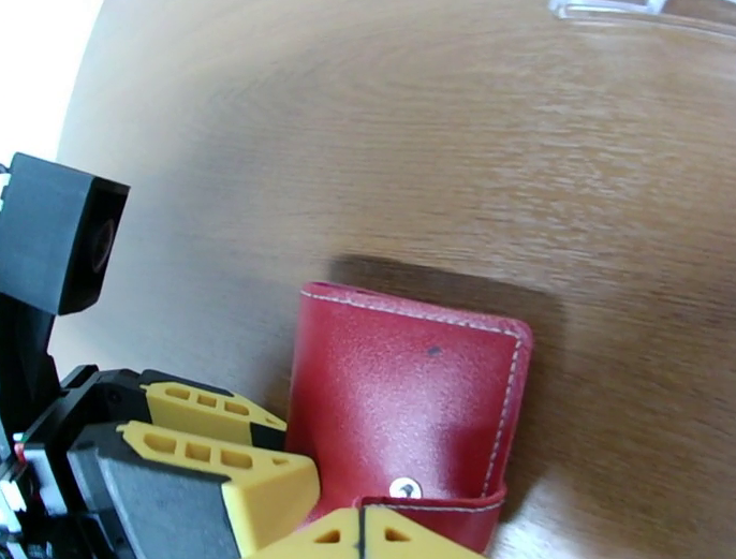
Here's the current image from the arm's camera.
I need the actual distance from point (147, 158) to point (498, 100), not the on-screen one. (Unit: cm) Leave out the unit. 22.6
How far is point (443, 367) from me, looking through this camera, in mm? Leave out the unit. 115
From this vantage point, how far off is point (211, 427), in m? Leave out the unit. 0.150
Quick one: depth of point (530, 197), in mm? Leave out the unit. 119
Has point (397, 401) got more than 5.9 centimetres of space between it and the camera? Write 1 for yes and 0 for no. 1
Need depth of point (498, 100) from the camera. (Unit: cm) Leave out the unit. 12.5
